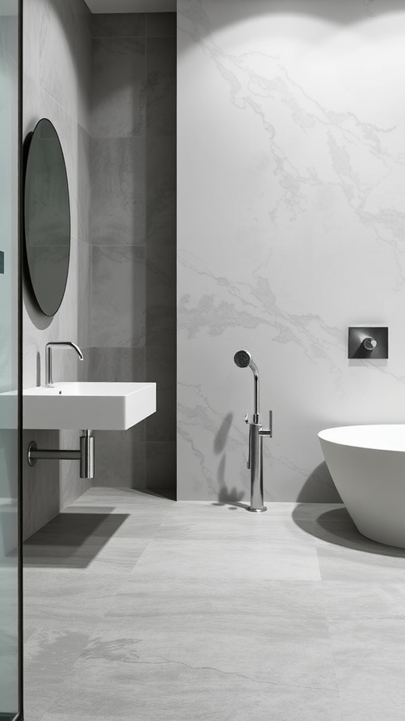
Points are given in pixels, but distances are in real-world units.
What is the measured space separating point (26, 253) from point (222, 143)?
1327 mm

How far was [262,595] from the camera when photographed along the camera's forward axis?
254cm

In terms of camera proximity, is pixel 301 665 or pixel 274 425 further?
pixel 274 425

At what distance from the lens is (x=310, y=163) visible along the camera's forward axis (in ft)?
12.5

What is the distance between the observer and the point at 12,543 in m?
1.64

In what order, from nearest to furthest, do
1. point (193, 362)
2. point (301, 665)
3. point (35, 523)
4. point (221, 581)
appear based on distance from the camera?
point (301, 665) < point (221, 581) < point (35, 523) < point (193, 362)

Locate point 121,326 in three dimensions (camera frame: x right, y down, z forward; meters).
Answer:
(-0.46, -0.19, 4.27)

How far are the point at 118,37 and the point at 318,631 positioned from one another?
3.43 m

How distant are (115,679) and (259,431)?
1.84m

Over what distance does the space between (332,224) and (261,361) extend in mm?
786

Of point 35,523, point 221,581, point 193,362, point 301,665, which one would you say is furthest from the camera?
point 193,362

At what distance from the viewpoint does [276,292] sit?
12.6 feet

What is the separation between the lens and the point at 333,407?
384 centimetres

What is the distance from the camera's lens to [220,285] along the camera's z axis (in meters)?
3.87

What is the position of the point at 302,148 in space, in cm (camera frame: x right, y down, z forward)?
(51, -108, 381)

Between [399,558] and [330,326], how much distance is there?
1322 mm

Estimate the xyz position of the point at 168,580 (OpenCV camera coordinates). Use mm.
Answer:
(-123, 789, 2682)

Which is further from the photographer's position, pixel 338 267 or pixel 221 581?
pixel 338 267

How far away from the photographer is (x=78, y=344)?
4.01 meters

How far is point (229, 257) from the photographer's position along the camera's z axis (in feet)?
12.7

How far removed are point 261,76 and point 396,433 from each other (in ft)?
6.33

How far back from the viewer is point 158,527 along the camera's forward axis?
3.41 m

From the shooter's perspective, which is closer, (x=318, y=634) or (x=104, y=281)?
(x=318, y=634)
